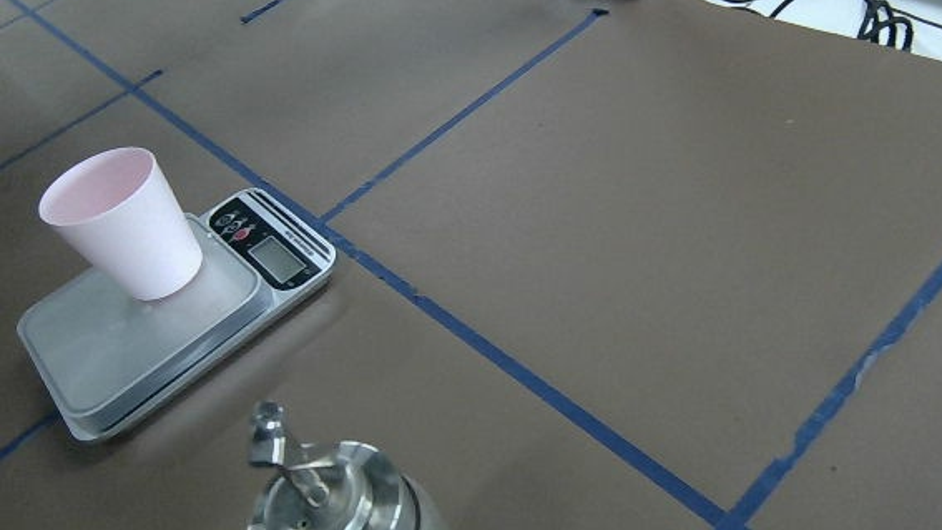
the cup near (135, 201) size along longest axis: 10.3 centimetres
